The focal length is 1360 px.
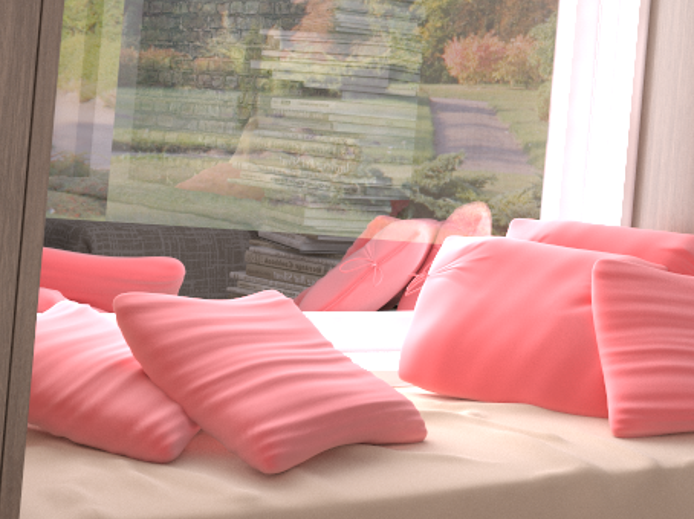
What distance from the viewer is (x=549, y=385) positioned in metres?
2.30

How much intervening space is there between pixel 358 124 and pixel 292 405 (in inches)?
31.7

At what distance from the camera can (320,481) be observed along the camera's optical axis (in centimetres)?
180

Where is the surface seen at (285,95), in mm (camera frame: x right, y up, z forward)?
(-111, 297, 2451)

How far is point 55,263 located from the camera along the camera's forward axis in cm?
228

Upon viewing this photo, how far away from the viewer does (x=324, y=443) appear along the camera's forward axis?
1880 millimetres

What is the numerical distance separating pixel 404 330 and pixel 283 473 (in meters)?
0.83

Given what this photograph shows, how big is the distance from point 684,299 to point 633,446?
13.1 inches

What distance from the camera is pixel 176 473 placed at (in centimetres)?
178

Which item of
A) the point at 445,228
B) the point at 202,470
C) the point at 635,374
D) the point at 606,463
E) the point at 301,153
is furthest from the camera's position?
the point at 445,228

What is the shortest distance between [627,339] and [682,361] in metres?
0.10

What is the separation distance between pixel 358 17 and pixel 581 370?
0.77 meters

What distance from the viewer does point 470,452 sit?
6.64 ft

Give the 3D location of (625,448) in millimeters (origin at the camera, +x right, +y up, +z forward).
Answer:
(429, -290, 2089)

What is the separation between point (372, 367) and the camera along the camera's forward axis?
8.24 feet

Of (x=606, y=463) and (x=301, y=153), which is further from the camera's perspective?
(x=301, y=153)

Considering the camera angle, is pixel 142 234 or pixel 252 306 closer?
pixel 252 306

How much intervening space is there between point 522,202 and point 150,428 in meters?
1.16

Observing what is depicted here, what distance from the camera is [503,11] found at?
2668 mm

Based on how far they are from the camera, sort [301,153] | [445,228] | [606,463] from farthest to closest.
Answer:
[445,228]
[301,153]
[606,463]

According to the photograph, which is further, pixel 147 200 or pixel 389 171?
pixel 389 171

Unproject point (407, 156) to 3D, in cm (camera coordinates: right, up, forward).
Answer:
(12, 20, 260)

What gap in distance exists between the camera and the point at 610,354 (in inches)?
89.5
